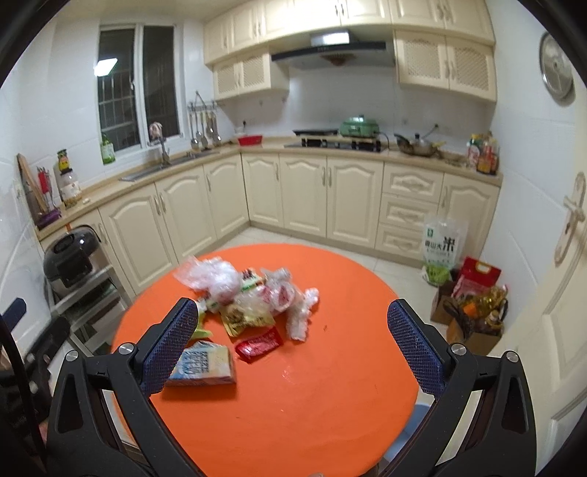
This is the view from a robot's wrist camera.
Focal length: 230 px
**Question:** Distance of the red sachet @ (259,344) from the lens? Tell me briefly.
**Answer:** Looks like 13.0 in.

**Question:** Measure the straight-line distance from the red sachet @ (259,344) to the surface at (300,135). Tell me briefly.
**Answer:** Approximately 66.6 in.

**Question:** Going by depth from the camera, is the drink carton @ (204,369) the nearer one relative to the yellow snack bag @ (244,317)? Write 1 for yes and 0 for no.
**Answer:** 1

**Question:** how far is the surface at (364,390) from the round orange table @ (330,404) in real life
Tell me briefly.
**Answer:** 2.1 in

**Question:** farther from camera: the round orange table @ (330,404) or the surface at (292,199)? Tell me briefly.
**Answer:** Looks like the surface at (292,199).

